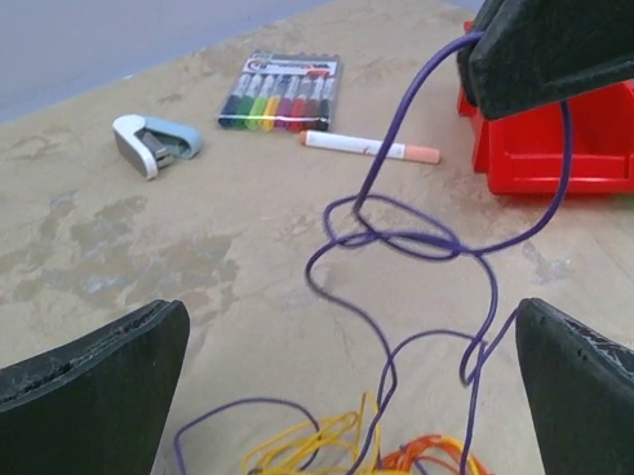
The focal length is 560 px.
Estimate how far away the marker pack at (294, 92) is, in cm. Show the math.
True size ≈ 10.1 cm
Endpoints: (230, 89), (336, 94)
Size in pixels = sqrt((336 - 230)^2 + (94 - 89)^2) = 106 px
Depth = focal length * true size / size in pixels = 560 * 10.1 / 106 = 53.4 cm
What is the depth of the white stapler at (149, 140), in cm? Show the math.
True size ≈ 5.0 cm
Endpoints: (122, 155), (178, 125)
Size in pixels = sqrt((178 - 122)^2 + (155 - 125)^2) = 64 px
Depth = focal length * true size / size in pixels = 560 * 5.0 / 64 = 43.8 cm
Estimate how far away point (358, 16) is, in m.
0.701
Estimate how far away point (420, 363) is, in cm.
32.9
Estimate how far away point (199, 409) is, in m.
0.300
